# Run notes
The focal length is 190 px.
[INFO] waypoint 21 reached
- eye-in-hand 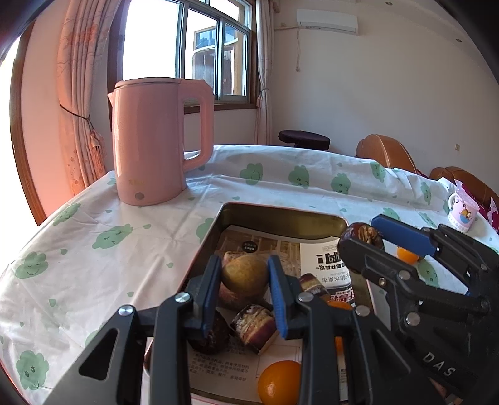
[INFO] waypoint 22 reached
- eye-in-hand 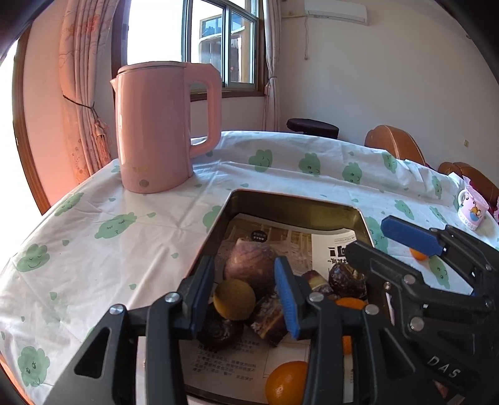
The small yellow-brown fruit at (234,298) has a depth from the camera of 10.7 centimeters.
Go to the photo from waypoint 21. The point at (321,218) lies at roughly 21.3 centimeters from the camera.
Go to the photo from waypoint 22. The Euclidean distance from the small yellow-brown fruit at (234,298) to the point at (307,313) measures 5.0 centimeters.
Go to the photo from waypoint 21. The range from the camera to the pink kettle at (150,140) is 25.9 centimeters.
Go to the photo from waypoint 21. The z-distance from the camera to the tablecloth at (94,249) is 19.7 centimeters.
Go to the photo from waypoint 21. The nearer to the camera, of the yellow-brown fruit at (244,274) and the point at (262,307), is the yellow-brown fruit at (244,274).
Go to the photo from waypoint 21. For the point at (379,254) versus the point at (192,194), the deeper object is the point at (192,194).
